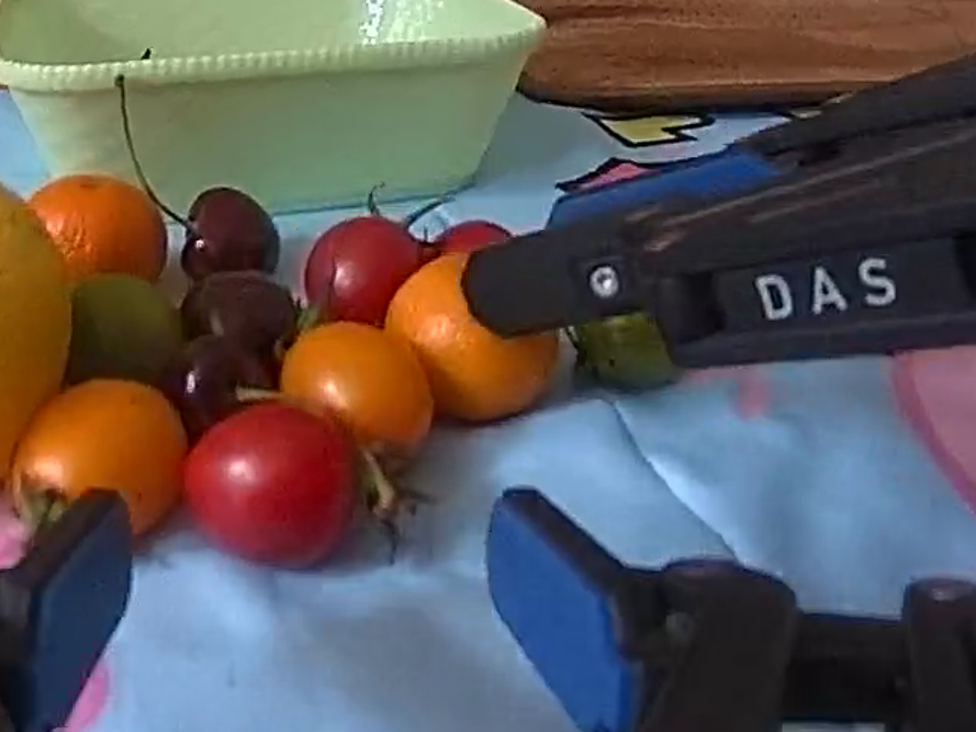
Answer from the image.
Prompt: If the tangerine at pixel (478,371) stays put and the tomato at pixel (268,480) is nudged so they touch, which way is the tomato at pixel (268,480) nudged, right or left, as the camera sees it?
Response: right

Prompt: Should a gripper that must stay clear of the tangerine at pixel (478,371) avoid moving right from the tomato at pixel (268,480), as seen by the camera?
Response: yes

